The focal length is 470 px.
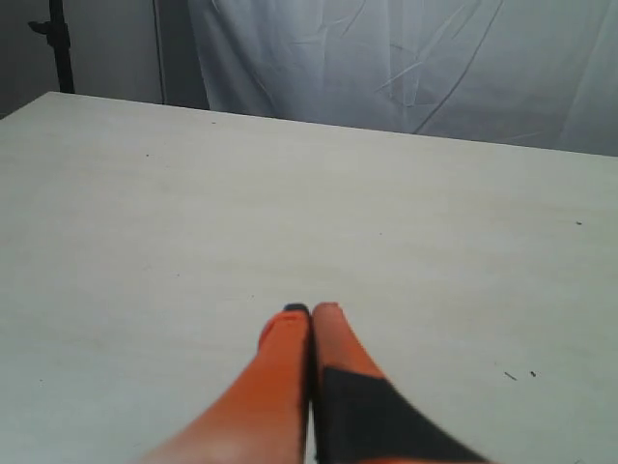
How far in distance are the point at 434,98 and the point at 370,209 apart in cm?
38.2

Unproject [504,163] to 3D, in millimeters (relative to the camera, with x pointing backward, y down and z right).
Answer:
(-635, -62, 262)

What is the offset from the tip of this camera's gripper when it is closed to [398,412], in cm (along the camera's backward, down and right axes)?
(4.8, -0.2, 1.2)

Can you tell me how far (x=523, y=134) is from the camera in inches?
32.22

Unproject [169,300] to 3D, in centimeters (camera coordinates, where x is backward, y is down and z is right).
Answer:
(-37.1, 7.0, -10.7)

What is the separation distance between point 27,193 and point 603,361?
528mm

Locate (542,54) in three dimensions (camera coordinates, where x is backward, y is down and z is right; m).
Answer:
(-0.739, -0.239, 0.361)

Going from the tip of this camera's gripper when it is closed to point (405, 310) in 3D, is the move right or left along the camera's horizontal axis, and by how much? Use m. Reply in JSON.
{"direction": "right", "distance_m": 0.076}

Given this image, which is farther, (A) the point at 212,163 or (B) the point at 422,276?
(A) the point at 212,163

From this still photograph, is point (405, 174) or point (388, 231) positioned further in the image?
point (405, 174)

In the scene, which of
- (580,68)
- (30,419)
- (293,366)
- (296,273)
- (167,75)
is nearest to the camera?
(293,366)

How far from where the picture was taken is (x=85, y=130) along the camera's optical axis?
24.15 inches

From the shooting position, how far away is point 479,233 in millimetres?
486

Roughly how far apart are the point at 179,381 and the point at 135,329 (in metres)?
0.058

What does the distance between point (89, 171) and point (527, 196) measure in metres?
0.500

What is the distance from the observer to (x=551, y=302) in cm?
40.6

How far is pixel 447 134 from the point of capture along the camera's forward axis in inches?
33.06

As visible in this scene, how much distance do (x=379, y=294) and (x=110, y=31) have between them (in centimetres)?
75.1

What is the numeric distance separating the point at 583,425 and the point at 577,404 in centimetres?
1.6

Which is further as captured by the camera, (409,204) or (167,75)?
(167,75)

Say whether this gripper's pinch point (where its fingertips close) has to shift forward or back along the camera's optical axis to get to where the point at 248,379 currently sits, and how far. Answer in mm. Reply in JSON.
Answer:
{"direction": "back", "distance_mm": 39}

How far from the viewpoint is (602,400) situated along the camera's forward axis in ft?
1.066

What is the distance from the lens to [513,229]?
497mm

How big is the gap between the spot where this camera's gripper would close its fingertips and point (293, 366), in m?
0.035

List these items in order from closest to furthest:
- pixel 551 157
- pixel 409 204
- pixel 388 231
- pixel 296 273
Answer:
pixel 296 273 < pixel 388 231 < pixel 409 204 < pixel 551 157

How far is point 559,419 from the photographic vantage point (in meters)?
0.310

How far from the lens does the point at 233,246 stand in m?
0.433
